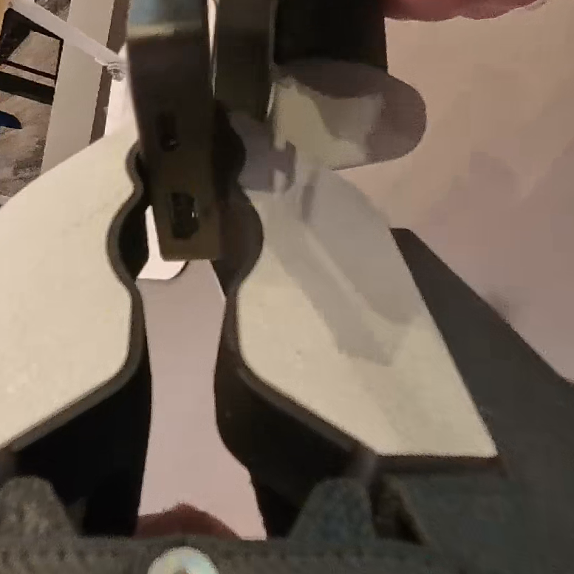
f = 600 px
Can you tell how far point 478,456 is from the camera in centimetres? Answer in JSON.
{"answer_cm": 7.1}
Which of point 169,379 and point 442,376 is at the front, depth-wise? Answer in JSON.
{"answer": "point 442,376"}
Pick the nearer of point 403,212 and point 60,455. Answer in JSON.
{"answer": "point 60,455"}
Work out how far point 410,318 is from the camera's viewpoint. Give it in centimetres. Answer in JSON.
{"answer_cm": 8.4}
Distance of point 456,127 from the lens in centimetres? Answer in JSON.
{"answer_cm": 27.5}
How far do you reckon point 456,127 is from point 442,376 in centimetres? Answer in JSON.
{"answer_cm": 22.1}
